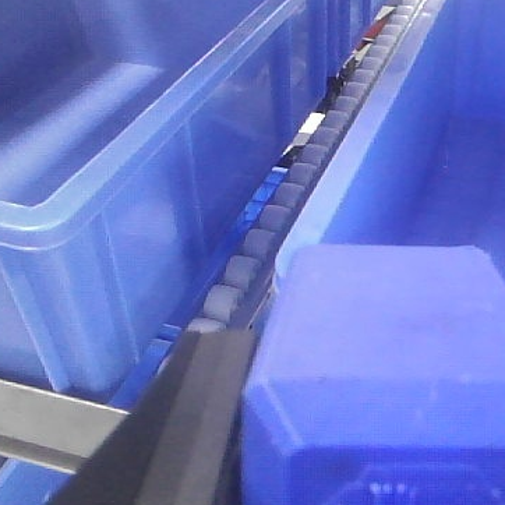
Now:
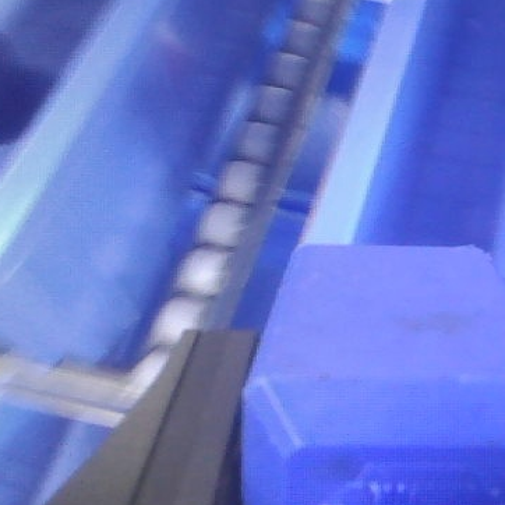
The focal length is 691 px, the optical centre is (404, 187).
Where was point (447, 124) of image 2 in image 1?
[418, 233]
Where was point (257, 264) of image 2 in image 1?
hidden
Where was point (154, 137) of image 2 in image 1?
[175, 201]
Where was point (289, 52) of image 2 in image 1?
[288, 181]
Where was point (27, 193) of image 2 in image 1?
[83, 191]
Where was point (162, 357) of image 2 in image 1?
hidden
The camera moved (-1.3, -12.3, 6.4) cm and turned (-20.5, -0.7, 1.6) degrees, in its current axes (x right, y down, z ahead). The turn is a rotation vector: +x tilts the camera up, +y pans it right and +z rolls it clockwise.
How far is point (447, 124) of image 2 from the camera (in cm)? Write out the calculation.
Same point in image 1: (418, 233)
Lens distortion: small
Corrected for the turn = (418, 233) rotated by (20.5, 0.7, -1.6) degrees = (425, -21)
Disparity in y = -21 - 124 = -145 px
Pixels from centre = -21 - 187 = -208 px
Depth = (focal length · move down - pixels from centre · move ahead) / disparity = (691 · (-12.3) - (-208) · 6.4) / (-145) = (-8499.3 - (-1331.2)) / (-145) = -7168.1 / (-145) = 49.4 cm
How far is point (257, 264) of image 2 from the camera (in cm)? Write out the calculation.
Same point in image 1: hidden, so can't triangulate
Depth ≈ 47.4 cm
